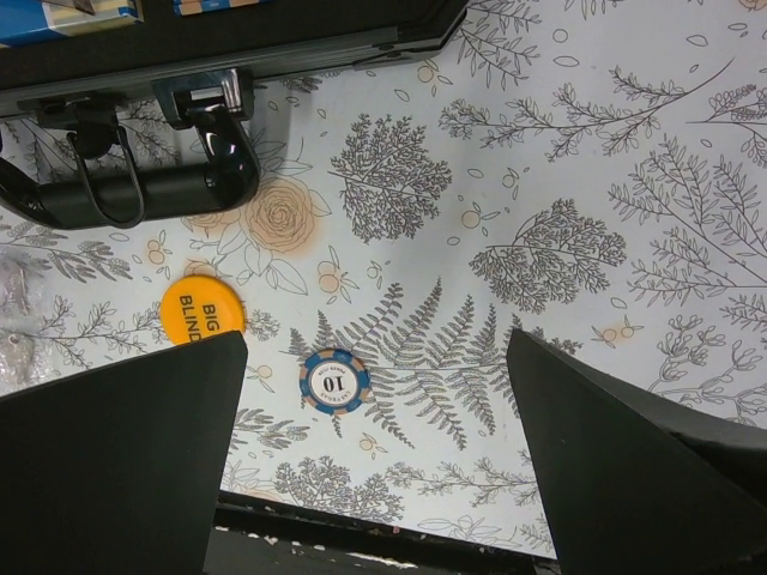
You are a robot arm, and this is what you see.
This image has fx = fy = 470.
Q: how far are the fingertips from the orange BIG BLIND button? Roughly is fine. Tell me briefly. -> About 15 centimeters straight-line.
